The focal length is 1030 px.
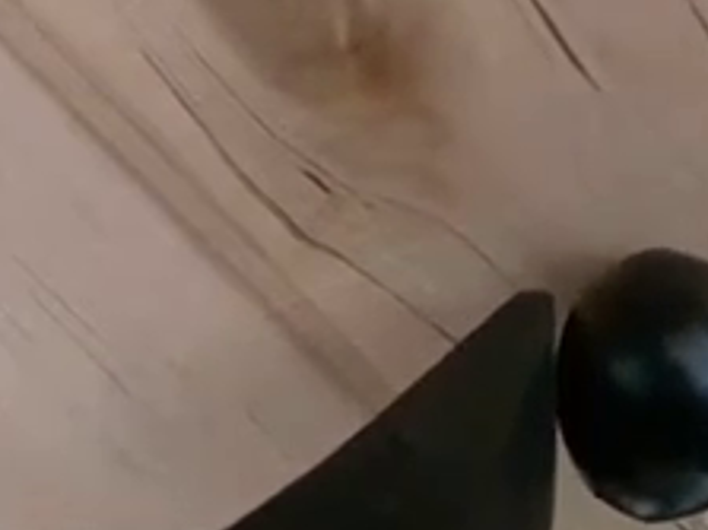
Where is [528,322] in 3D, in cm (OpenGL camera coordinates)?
(1.6, -0.5, -9.7)

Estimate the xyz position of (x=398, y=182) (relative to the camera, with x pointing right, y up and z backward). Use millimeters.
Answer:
(5, 9, -115)

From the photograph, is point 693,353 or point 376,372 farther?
point 376,372

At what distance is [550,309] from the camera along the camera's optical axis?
0.328 ft

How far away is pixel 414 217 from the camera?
116mm

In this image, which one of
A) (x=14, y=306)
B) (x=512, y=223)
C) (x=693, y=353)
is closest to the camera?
(x=693, y=353)

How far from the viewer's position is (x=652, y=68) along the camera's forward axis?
0.101m

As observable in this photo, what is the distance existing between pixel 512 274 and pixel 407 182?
0.015m

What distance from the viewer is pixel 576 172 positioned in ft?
0.354

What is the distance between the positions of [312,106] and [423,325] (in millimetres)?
28

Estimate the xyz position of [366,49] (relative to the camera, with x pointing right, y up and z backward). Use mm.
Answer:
(2, 23, -110)

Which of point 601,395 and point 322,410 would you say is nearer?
point 601,395

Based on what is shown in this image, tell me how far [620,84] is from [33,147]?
67mm

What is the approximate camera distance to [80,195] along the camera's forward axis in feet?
0.421

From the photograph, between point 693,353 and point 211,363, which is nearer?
point 693,353

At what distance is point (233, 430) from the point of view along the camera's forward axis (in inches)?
5.36

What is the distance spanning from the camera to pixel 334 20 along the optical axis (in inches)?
4.31

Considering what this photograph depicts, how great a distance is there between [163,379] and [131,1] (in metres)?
0.046

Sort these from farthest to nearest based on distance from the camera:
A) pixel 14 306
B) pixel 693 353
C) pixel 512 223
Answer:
pixel 14 306, pixel 512 223, pixel 693 353

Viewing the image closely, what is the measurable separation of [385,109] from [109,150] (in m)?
0.033

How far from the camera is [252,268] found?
125mm

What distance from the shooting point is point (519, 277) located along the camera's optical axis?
0.115 m
